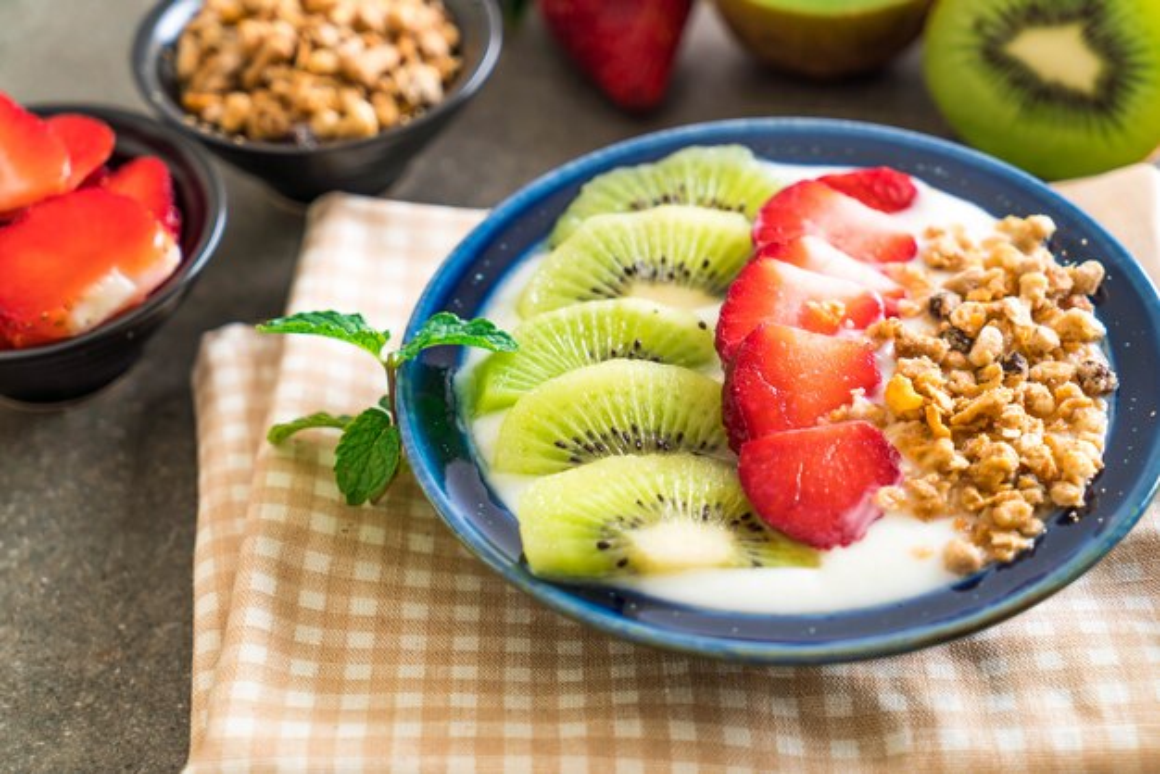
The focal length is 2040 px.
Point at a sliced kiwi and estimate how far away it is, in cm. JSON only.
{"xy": [647, 521], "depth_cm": 37.3}
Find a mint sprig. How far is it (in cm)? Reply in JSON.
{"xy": [377, 421], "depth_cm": 42.2}
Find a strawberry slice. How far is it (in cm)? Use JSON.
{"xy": [832, 223], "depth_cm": 42.3}
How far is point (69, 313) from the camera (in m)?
0.444
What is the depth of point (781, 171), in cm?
45.4
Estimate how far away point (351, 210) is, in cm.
50.1
